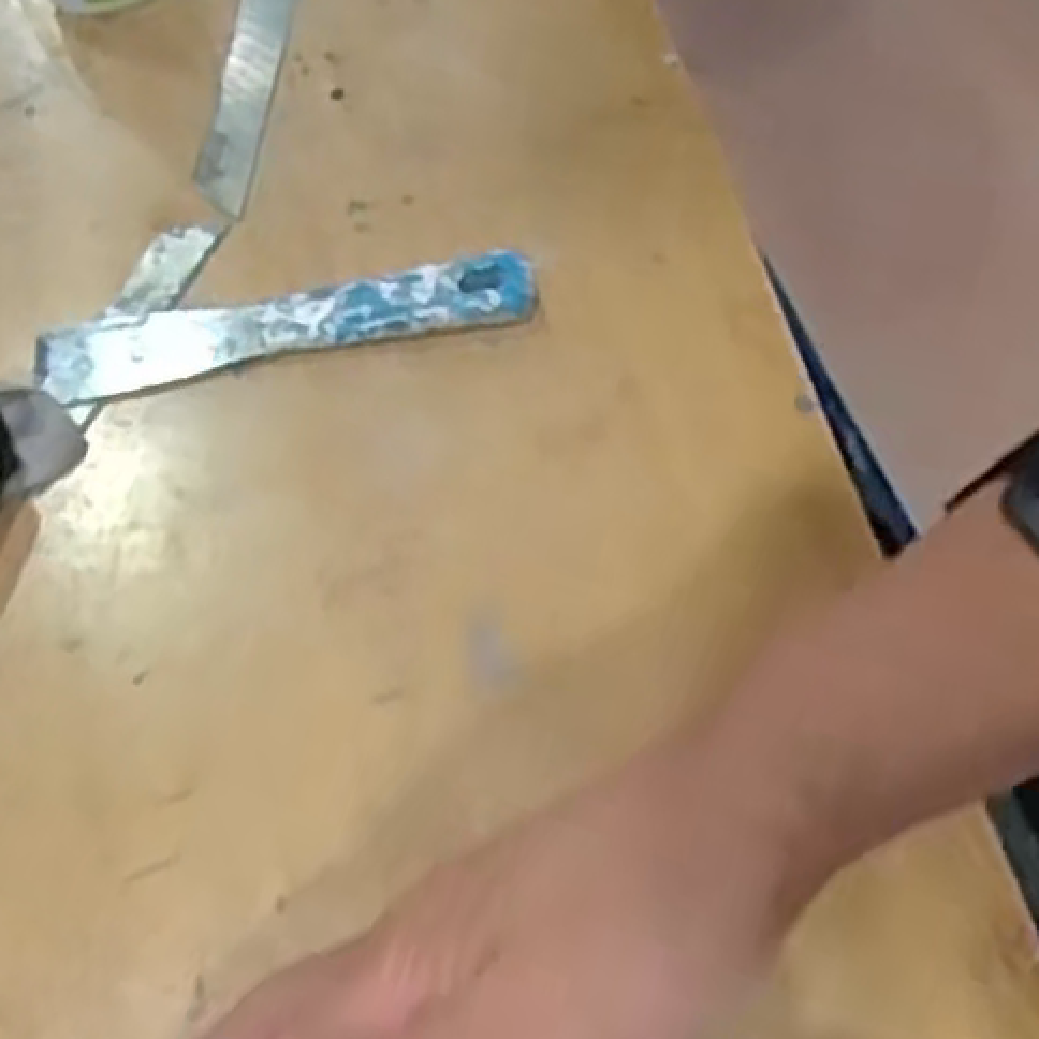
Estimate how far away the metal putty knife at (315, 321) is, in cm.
40.5
